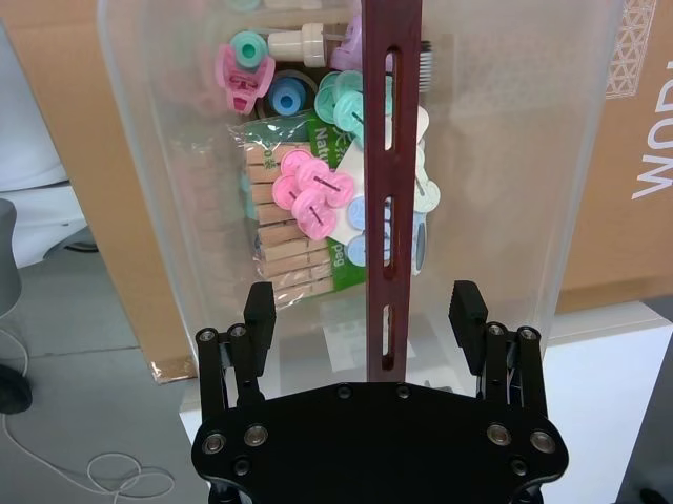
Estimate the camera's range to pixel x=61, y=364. ~38.2 in
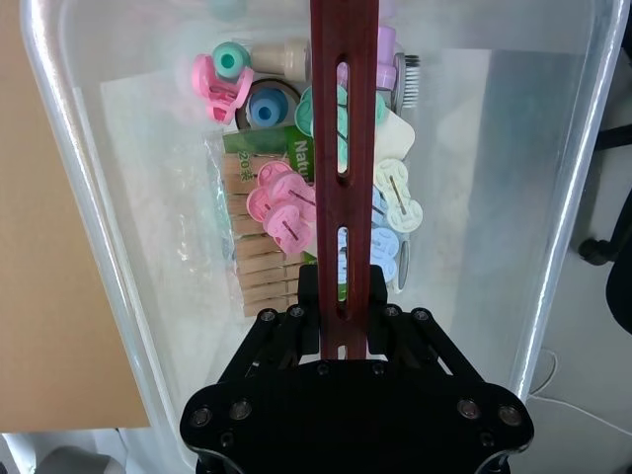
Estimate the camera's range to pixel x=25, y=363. ~17.3 in
